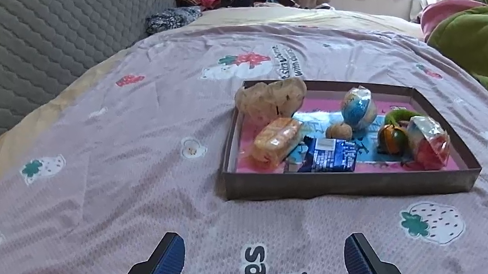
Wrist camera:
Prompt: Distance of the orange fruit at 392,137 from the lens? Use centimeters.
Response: Roughly 29.8 centimeters.

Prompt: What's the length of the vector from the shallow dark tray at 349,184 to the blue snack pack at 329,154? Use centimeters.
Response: Roughly 4.0 centimeters.

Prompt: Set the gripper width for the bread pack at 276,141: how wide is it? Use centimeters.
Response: Roughly 4.1 centimeters.

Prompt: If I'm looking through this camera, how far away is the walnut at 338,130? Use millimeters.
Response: Roughly 311 millimeters.

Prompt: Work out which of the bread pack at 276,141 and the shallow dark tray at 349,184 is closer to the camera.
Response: The shallow dark tray.

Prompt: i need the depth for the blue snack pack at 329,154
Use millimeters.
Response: Roughly 278 millimeters.

